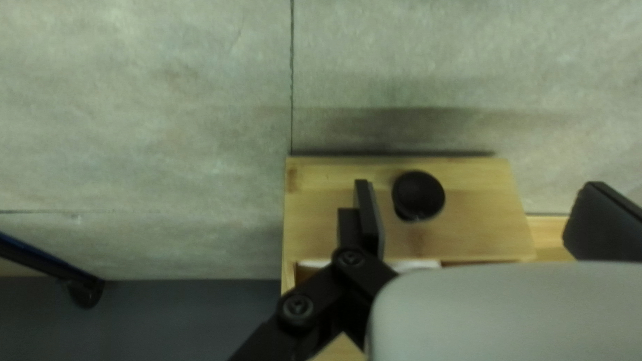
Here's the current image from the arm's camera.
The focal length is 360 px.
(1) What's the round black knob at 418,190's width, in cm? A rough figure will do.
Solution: 3 cm
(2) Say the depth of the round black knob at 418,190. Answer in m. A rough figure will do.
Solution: 0.21 m
